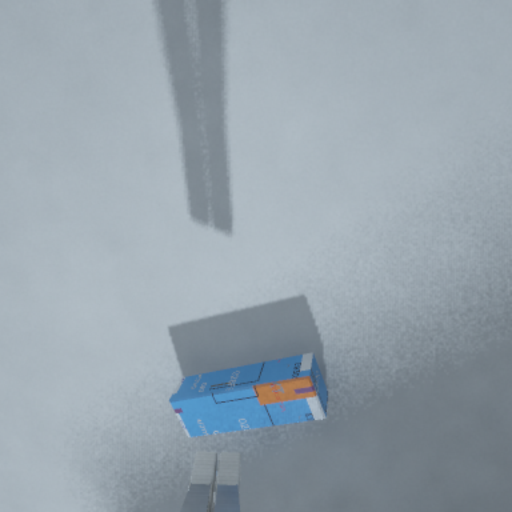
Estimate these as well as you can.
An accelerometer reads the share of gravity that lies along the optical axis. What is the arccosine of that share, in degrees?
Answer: 25
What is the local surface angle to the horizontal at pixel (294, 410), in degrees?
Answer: 0
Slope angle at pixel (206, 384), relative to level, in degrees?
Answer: 90
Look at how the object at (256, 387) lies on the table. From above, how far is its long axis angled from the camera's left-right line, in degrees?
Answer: 21
